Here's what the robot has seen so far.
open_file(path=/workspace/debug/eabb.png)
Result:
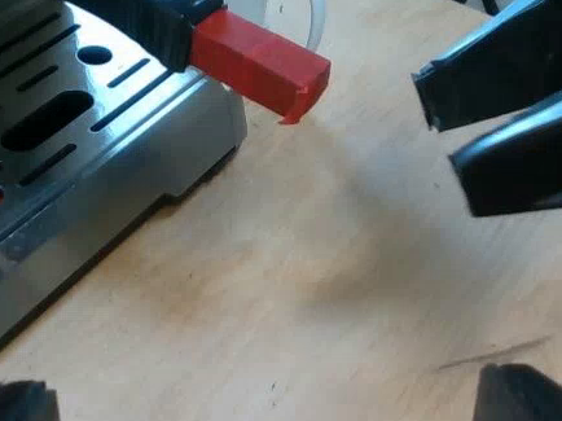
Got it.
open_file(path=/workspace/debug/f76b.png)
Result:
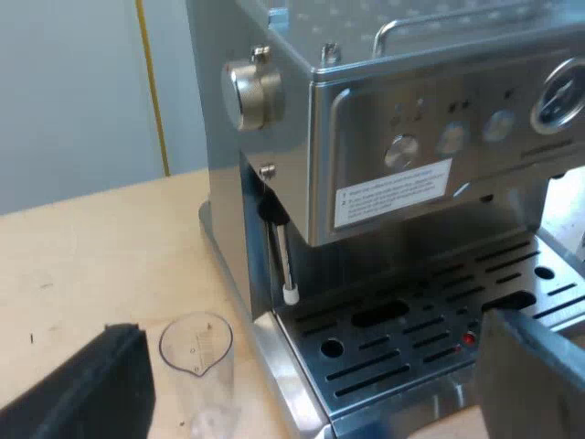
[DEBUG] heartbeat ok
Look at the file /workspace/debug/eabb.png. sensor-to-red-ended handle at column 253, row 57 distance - 26.5 centimeters
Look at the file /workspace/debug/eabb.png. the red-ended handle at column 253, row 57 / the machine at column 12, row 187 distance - 14.2 centimeters
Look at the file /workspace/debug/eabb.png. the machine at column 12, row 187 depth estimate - 34.6 centimeters
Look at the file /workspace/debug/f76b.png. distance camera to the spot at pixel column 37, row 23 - 93.0 centimeters
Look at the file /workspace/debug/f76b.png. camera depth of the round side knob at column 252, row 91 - 29.8 centimeters
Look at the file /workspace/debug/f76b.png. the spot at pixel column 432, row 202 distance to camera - 31.4 centimeters
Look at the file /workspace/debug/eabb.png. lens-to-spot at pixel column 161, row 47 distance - 27.6 centimeters
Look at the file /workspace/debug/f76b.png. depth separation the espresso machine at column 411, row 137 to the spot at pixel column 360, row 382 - 15.8 centimeters
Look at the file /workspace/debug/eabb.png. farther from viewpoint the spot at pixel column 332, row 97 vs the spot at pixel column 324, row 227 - The spot at pixel column 332, row 97
